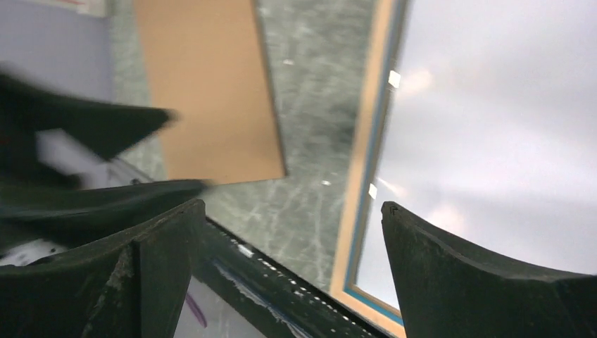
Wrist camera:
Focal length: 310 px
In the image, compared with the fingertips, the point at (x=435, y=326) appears lower.
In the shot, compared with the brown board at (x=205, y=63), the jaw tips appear lower.
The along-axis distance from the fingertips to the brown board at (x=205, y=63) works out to 31.4 centimeters.
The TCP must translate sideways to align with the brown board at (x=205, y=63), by 13.7 centimeters left.
